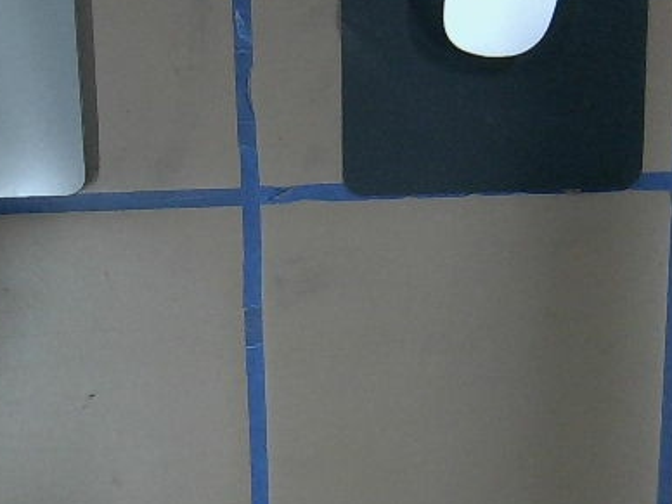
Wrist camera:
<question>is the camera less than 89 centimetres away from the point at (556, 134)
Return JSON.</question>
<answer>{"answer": true}</answer>
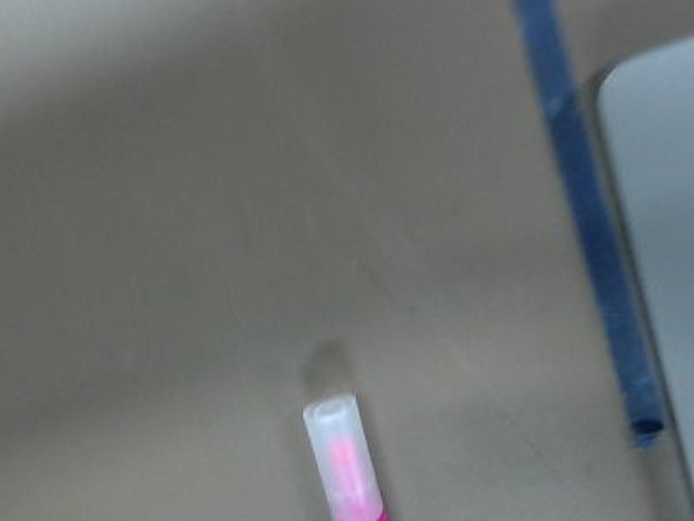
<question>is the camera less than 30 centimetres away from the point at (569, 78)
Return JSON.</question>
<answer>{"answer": true}</answer>
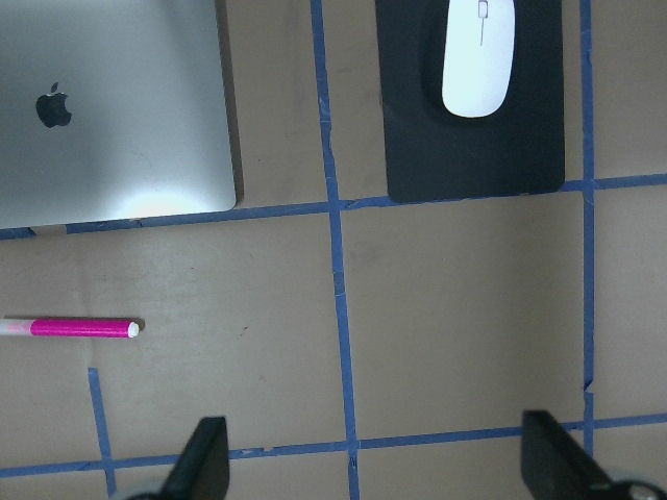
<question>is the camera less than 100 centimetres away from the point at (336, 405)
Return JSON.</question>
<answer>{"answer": true}</answer>
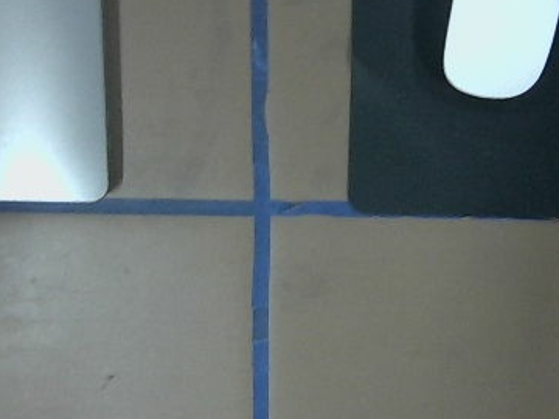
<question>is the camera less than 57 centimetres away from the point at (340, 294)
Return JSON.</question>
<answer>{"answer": true}</answer>
